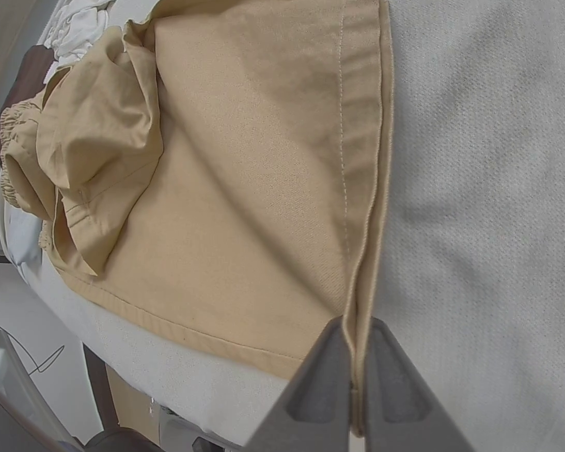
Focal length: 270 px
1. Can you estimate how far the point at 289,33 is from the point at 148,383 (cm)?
Roughly 29.3 cm.
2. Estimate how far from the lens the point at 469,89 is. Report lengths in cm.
Roughly 9.7 cm.
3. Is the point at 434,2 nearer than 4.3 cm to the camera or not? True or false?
False.
